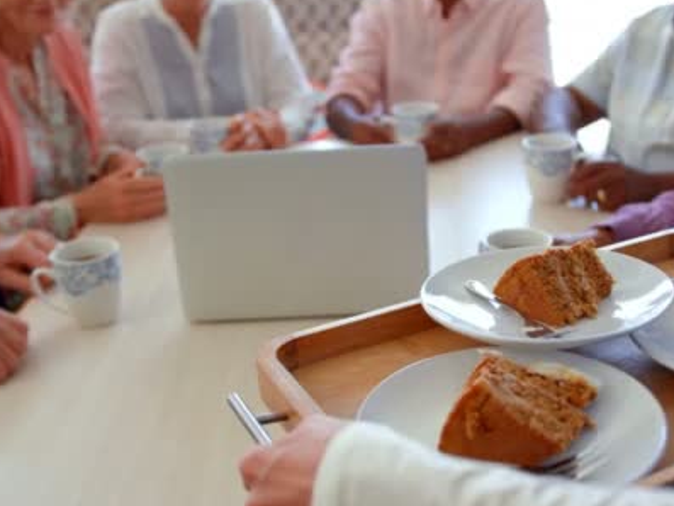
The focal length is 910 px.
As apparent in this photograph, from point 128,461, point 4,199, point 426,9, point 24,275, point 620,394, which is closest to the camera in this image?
point 620,394

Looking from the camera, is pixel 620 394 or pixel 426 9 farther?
pixel 426 9

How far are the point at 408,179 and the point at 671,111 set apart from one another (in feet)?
2.72

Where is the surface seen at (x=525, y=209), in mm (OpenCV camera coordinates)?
(299, -69, 1439)

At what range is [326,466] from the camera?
56cm

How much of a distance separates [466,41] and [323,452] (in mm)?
1802

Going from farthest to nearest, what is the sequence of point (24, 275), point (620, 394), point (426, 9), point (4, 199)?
1. point (426, 9)
2. point (4, 199)
3. point (24, 275)
4. point (620, 394)

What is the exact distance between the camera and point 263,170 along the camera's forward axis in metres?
1.06

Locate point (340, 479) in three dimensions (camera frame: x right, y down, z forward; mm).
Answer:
(2, 137, 554)

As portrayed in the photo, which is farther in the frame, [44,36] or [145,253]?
[44,36]

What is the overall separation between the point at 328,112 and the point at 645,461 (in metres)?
1.50

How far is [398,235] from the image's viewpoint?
1.09 metres

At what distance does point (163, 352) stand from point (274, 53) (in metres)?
1.33

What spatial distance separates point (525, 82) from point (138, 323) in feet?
3.81

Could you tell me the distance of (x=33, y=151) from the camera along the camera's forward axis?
183cm

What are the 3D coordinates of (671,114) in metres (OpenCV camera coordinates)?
(0.62, -0.26, 1.66)

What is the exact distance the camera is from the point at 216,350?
1080mm

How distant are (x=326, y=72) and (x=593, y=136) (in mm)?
1147

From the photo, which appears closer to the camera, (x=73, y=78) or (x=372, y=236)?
(x=372, y=236)

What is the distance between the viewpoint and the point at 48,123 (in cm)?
186

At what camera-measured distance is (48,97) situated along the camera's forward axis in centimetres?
186

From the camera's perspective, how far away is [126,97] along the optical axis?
220cm

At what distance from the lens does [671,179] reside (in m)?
1.50
